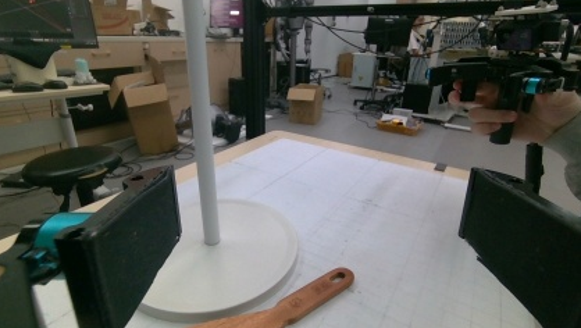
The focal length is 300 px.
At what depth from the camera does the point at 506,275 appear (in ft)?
0.247

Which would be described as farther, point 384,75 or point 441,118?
point 384,75

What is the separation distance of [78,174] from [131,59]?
5.945 ft

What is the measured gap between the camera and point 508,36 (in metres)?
0.361

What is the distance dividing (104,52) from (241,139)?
1245 millimetres

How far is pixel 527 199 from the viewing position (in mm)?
69

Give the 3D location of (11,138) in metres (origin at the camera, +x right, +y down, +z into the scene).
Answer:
(-1.461, -0.135, 1.563)

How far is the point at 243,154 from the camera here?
69.8cm

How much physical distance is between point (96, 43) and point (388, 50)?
11.257 ft

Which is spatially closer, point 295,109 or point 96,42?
point 96,42

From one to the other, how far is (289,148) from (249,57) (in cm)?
93.2

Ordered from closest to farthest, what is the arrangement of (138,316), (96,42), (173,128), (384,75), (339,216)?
(138,316) → (339,216) → (96,42) → (173,128) → (384,75)

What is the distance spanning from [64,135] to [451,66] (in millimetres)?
1987

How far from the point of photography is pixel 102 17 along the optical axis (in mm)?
2349

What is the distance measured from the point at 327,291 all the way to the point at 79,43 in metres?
1.914

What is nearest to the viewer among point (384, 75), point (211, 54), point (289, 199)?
point (289, 199)

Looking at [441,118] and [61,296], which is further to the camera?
[441,118]

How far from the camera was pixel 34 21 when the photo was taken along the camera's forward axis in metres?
1.455

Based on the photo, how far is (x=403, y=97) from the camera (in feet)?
11.463

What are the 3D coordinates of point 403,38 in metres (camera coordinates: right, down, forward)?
(1.341, -1.490, 3.556)

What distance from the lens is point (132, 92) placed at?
1995mm

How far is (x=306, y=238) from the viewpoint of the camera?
39.7 centimetres

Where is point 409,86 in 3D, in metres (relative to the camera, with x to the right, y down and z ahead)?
(1.352, -0.878, 3.427)
